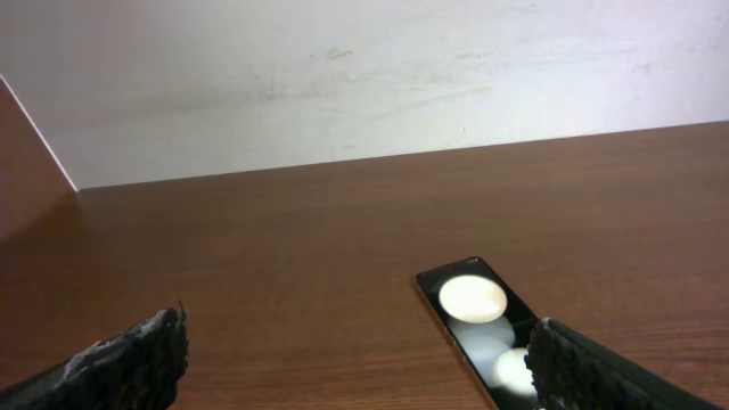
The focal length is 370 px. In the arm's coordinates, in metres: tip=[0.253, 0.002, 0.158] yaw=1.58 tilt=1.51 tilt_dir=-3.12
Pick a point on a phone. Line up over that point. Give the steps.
Phone: at (486, 318)
Where the gripper would land: below the picture
Error right in the picture ≈ 0.079 m
Error up in the picture ≈ 0.156 m
Picture right, in the arm's axes = (cos(yaw), sin(yaw)) = (cos(1.58), sin(1.58)) = (-0.009, 1.000)
Picture up, in the arm's axes = (-sin(yaw), cos(yaw)) = (-1.000, -0.009)
Move = error right × picture right + error up × picture up = 0.079 × (-0.009, 1.000) + 0.156 × (-1.000, -0.009) = (-0.157, 0.078) m
New position = tip + move = (0.253, 0.002) + (-0.157, 0.078) = (0.096, 0.080) m
Length of the move = √((-0.157)² + 0.078²) = 0.175 m
Lined up before moving (within 0.02 m)? 0.175 ≥ 0.02, so no
